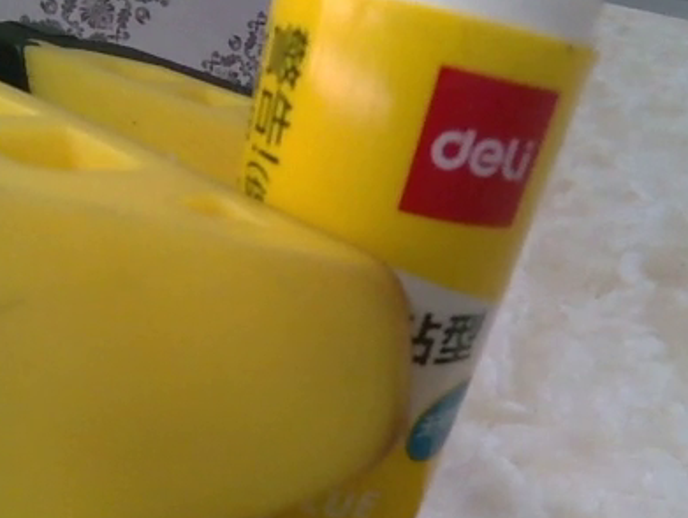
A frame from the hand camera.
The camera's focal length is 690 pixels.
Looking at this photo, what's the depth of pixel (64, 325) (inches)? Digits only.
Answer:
1.6
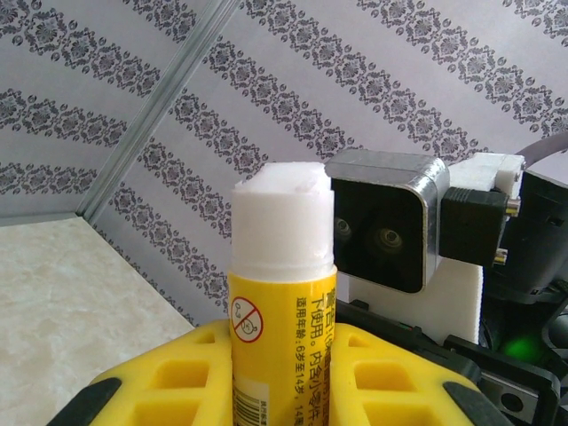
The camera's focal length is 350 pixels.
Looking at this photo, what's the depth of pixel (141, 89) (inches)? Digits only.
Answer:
28.8
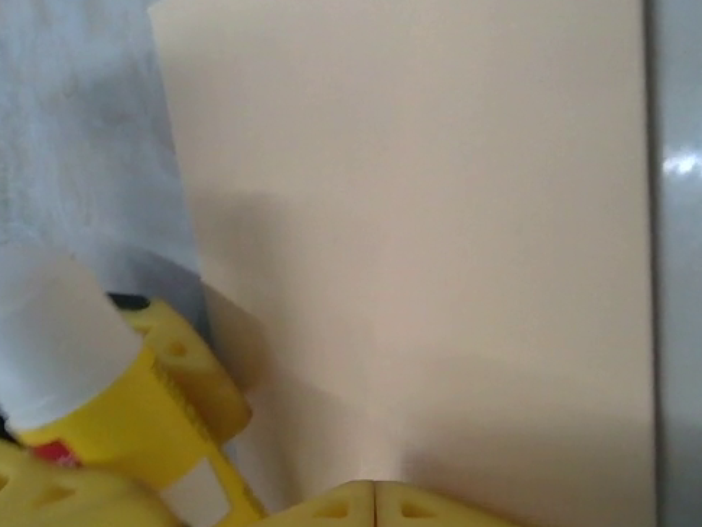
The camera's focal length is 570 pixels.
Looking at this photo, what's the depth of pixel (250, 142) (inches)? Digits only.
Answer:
4.5
